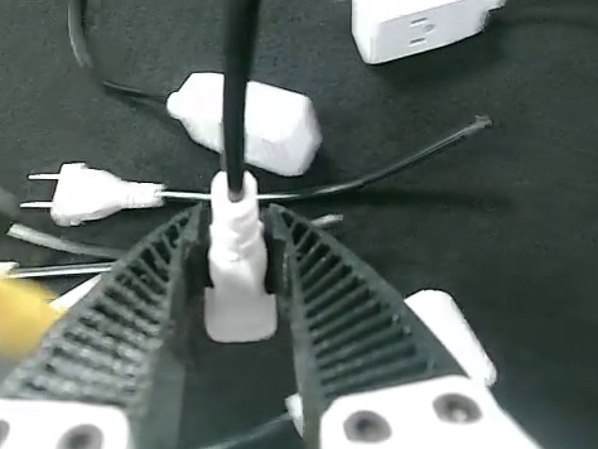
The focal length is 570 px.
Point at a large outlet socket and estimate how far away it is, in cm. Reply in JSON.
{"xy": [422, 9], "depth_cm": 21.4}
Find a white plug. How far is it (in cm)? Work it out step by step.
Position in the image: (235, 297)
Opposite edges: (208, 257), (266, 257)
Size in pixels = 266 - 208 = 58 px
Actual size ≈ 1.2 cm
Depth = focal length × actual size / size in pixels = 570 × 1.2 / 58 = 11.8 cm
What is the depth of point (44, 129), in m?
0.254
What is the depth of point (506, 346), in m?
0.177
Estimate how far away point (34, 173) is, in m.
0.244
